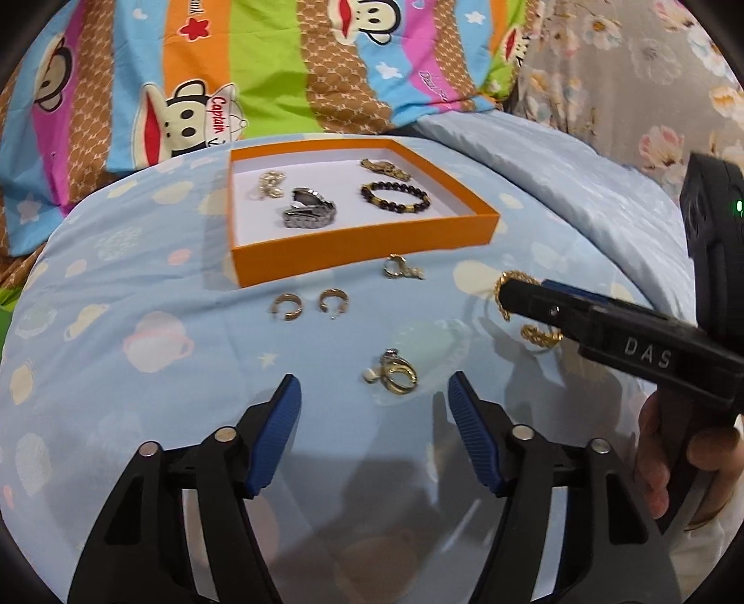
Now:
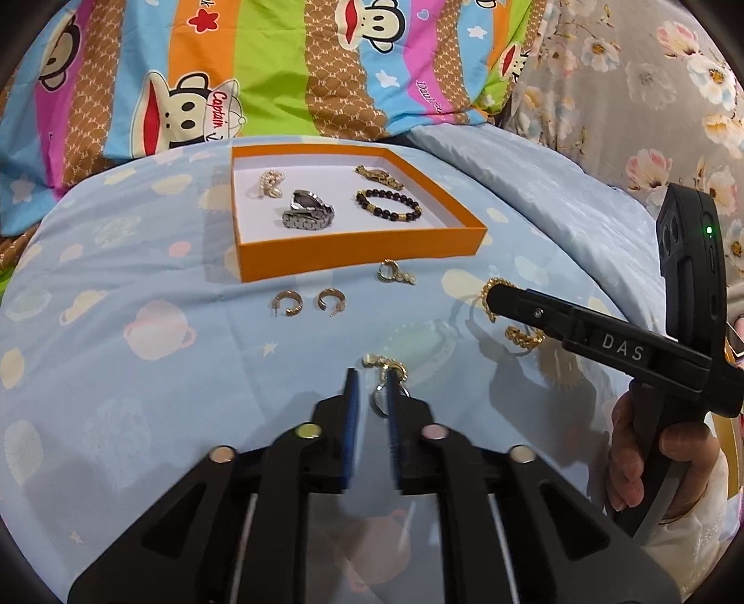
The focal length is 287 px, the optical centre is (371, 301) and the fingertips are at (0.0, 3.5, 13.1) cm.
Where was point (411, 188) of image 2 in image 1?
[419, 178]
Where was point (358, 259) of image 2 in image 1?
[362, 255]
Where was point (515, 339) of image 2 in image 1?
[532, 338]
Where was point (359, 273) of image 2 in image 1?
[363, 271]
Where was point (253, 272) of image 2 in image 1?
[250, 276]
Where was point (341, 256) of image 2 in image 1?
[344, 253]
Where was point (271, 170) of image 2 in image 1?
[271, 170]
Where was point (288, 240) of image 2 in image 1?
[285, 240]
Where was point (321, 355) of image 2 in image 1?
[324, 362]
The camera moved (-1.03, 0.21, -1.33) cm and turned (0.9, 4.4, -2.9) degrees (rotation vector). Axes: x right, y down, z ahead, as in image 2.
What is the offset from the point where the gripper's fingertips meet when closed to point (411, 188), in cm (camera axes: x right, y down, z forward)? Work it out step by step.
Match in image 1: (419, 178)
Lens distortion: small
Corrected for the turn = (419, 178) rotated by (-0.9, -4.4, 2.9) degrees = (402, 187)
Disparity in x = 402 - 411 = -9 px, too small to triangulate
Depth ≈ 32.6 cm
Right of the camera ≈ 4.8 cm
Down from the camera ≈ -13.7 cm
From the fingertips = (right, down, depth) - fingertips = (4.8, -13.7, 32.6) - (0.0, 3.5, 13.1) = (4.8, -17.2, 19.5) cm
Between the fingers? no
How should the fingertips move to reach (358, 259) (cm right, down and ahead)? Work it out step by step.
Match in image 1: (362, 255)
Lens distortion: small
Corrected for the turn = (362, 255) rotated by (-0.9, -4.4, 2.9) degrees = (342, 258)
Disparity in x = 342 - 358 = -16 px
Pixels from centre = 342 - 371 = -29 px
Depth = (focal length * move right - pixels from centre * move ahead) / disparity = (287 * (-1.03) - (-29) * (-1.33)) / (-16) = (-295.61 - 38.57) / (-16) = -334.18 / (-16) = 20.9 cm
Right of the camera = (x - centre x) * depth / focal length = (358 - 371) * 20.9 / 287 = -0.9 cm
Down from the camera = (y - centre y) * depth / focal length = (259 - 301) * 20.9 / 287 = -3.1 cm
From the fingertips = (right, down, depth) - fingertips = (-0.9, -3.1, 20.9) - (0.0, 3.5, 13.1) = (-0.9, -6.6, 7.8) cm
Between the fingers? no
